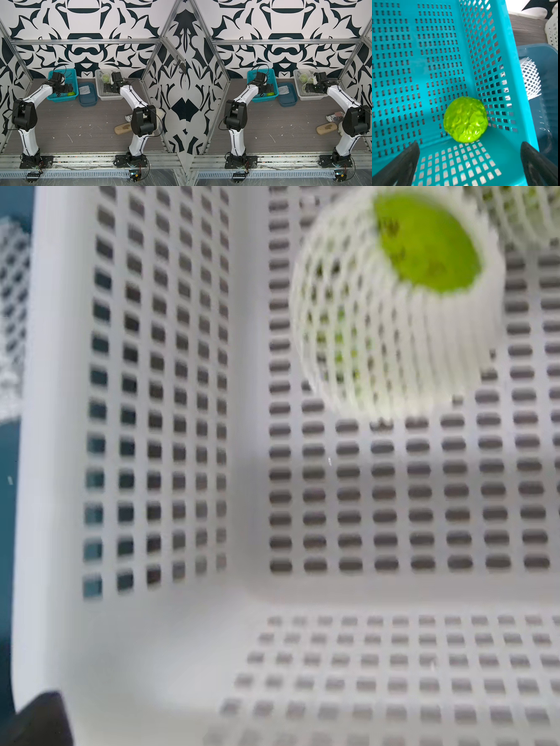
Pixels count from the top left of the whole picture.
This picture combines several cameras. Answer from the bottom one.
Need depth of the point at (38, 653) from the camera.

17.4 centimetres

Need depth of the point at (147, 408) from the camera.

21.0 centimetres

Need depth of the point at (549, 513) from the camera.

22.8 centimetres

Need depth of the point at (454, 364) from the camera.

18.5 centimetres

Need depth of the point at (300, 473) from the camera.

25.6 centimetres

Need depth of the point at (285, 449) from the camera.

26.2 centimetres

